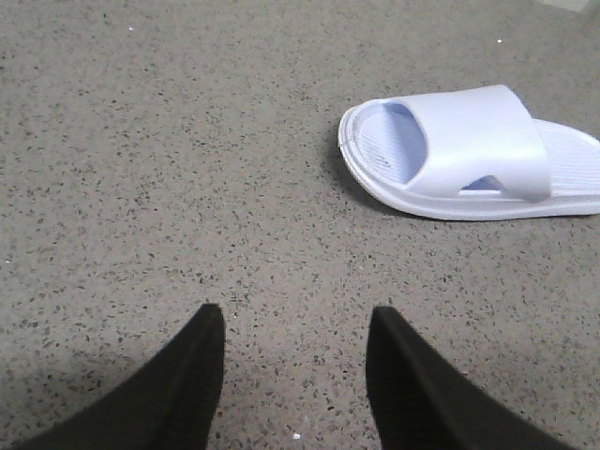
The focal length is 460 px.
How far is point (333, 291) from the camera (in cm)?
25.6
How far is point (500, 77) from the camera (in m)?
0.442
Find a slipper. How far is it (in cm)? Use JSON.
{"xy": [463, 155], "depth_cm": 28.0}
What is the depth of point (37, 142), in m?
0.254
